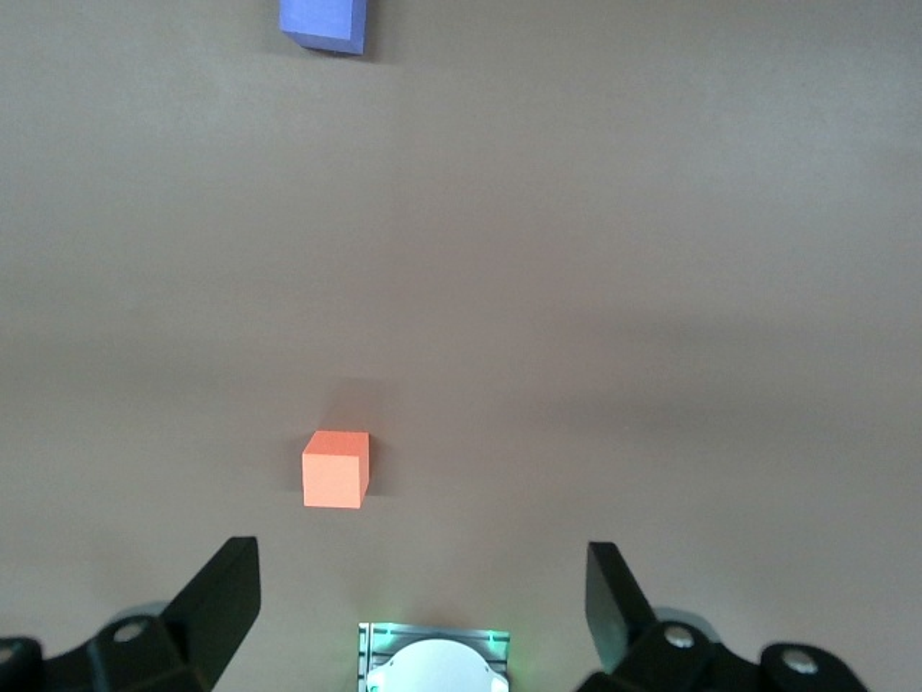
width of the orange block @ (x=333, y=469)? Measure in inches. Around 2.8 in, I'd say.
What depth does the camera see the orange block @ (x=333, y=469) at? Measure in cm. Around 58.7 cm.
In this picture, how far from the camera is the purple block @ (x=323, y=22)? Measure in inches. Around 18.1 in.
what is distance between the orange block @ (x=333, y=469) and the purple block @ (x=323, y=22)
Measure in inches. About 16.5 in.
